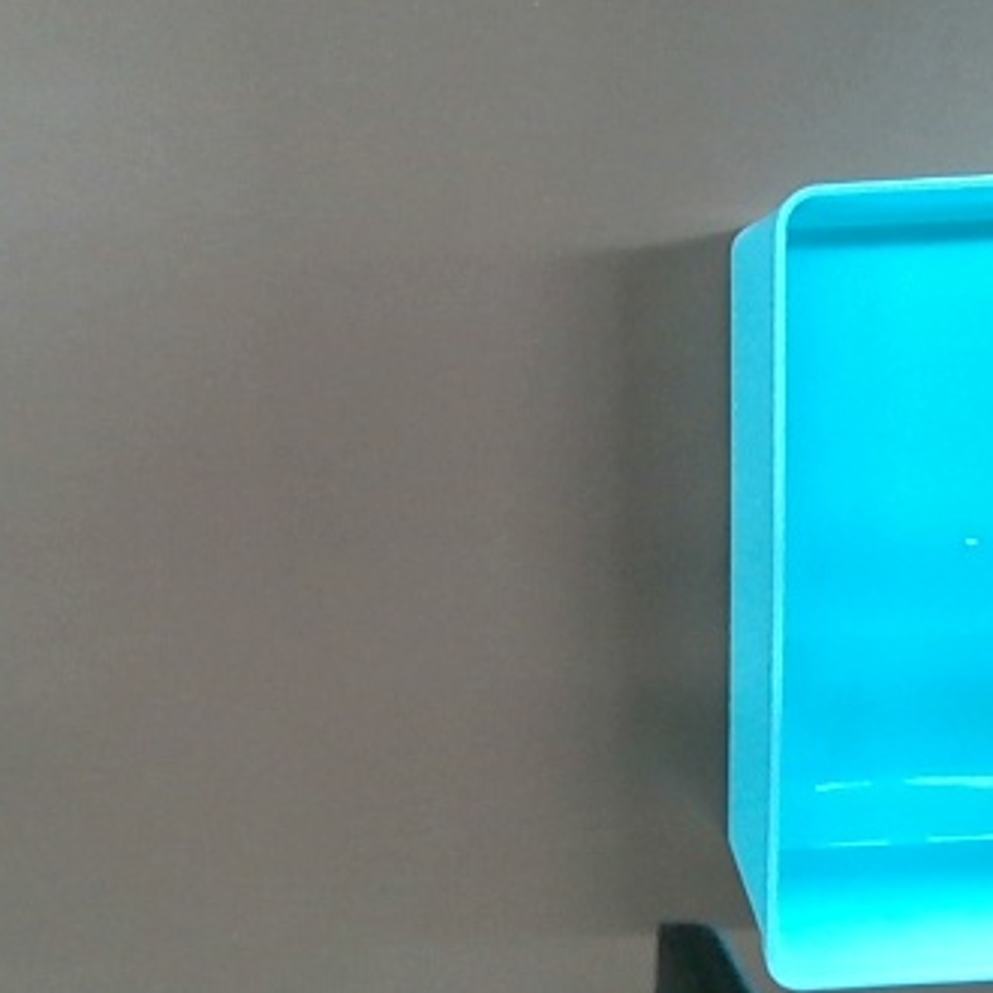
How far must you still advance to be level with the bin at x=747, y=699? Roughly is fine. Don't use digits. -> Thirty-four centimetres
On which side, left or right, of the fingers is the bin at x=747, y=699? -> Right
